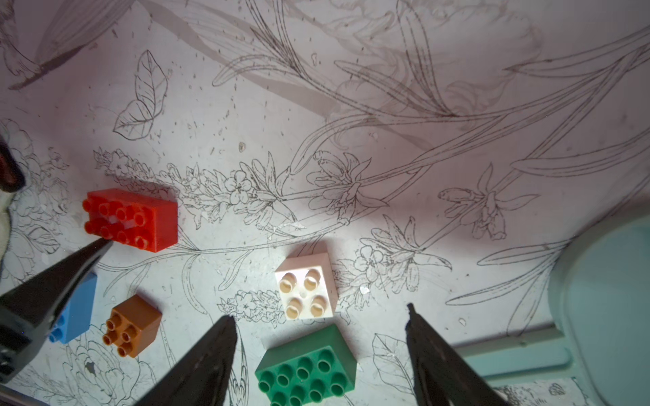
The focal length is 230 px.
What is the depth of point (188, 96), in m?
0.158
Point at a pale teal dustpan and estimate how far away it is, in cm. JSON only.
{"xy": [590, 329], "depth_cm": 11.8}
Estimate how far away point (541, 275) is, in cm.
12.5
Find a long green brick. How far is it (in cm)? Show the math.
Location: (305, 371)
Endpoints: (261, 390), (352, 354)
Apparent size = √((352 - 261)² + (390 - 354)²) = 98 px
Actual size ≈ 6.7 cm
Distance = focal length · actual size / apparent size = 230 · 6.7 / 98 = 15.7 cm
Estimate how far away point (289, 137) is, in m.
0.146
